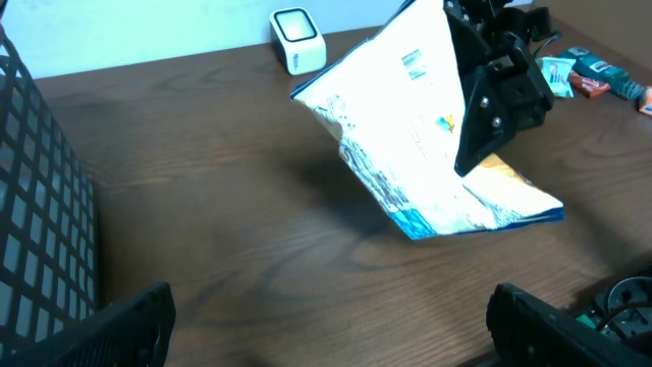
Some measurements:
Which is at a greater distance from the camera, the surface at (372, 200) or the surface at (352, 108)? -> The surface at (372, 200), by depth.
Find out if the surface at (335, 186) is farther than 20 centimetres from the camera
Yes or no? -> yes
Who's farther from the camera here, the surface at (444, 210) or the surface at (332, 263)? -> The surface at (332, 263) is the farther one.
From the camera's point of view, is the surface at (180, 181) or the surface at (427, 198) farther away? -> Probably the surface at (180, 181).
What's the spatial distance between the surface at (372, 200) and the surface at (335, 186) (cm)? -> I get 6.0 centimetres.
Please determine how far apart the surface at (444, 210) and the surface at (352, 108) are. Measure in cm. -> Around 10.4 centimetres.
